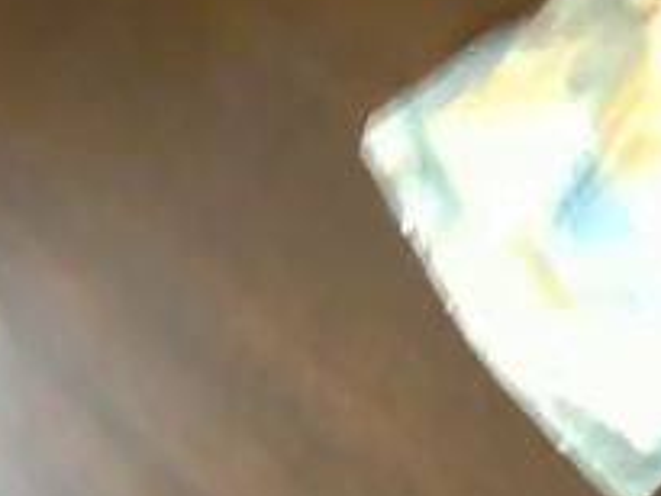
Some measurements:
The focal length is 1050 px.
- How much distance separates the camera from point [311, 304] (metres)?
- Approximately 0.351 m.
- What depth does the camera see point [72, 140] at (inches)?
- About 15.0 in from the camera.
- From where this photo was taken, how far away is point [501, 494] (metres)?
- The camera is 0.325 m from point [501, 494].
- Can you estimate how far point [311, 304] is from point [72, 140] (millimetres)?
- Roughly 107 mm.
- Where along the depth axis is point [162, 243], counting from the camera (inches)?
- Roughly 14.4 in from the viewpoint.
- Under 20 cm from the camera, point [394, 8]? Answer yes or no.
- No
